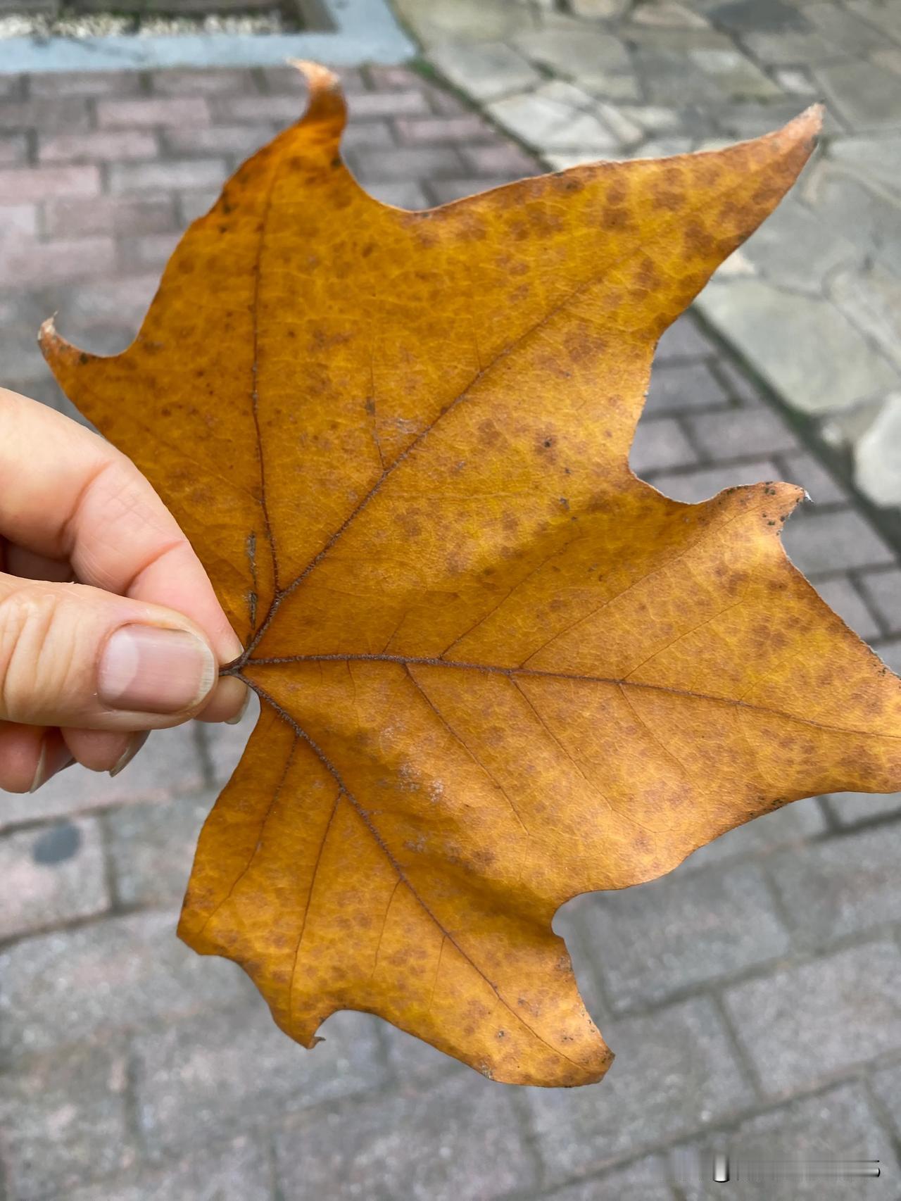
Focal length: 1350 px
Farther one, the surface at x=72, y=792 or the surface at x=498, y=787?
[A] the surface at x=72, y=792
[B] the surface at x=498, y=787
A
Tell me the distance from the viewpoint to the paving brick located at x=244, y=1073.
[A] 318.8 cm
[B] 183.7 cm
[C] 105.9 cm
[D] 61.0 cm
C
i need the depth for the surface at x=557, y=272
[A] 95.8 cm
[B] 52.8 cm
B
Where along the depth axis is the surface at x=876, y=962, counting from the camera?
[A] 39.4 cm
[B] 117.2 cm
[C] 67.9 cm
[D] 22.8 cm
B
